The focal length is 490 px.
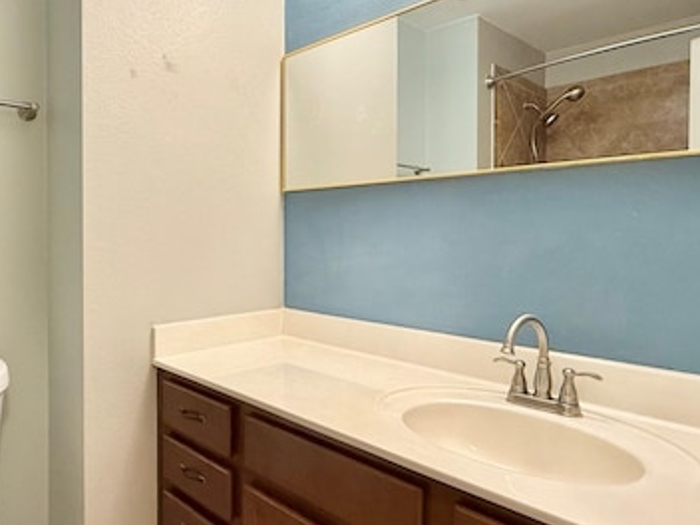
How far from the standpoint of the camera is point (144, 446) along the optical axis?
1.47 m

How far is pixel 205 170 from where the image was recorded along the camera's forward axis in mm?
1591

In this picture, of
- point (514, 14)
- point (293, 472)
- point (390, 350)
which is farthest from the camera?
point (390, 350)

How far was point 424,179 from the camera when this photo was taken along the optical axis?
154 cm

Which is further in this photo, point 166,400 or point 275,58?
point 275,58

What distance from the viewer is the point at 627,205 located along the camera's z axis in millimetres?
1244

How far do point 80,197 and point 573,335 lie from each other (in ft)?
4.44

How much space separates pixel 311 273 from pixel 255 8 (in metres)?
1.02

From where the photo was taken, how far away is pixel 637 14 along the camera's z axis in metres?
1.20

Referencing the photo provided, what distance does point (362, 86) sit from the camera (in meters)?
1.66

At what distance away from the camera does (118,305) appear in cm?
137

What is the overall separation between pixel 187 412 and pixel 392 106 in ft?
3.76

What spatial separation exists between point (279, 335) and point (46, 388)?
2.78ft

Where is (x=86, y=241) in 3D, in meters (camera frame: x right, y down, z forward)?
(-0.77, -0.06, 1.28)

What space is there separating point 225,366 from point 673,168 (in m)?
1.21

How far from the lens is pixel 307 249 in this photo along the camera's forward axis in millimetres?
1847

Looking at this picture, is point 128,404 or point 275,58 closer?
point 128,404

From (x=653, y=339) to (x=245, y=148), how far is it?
1.30 metres

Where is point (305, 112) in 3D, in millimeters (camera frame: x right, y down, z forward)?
(-191, -566, 1791)

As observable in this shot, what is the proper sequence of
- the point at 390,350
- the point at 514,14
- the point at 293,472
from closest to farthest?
the point at 293,472, the point at 514,14, the point at 390,350

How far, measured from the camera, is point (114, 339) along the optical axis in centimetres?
136

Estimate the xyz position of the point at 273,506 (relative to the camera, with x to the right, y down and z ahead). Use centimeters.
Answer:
(-20, 58, 117)

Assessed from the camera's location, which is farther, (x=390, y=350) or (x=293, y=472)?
(x=390, y=350)
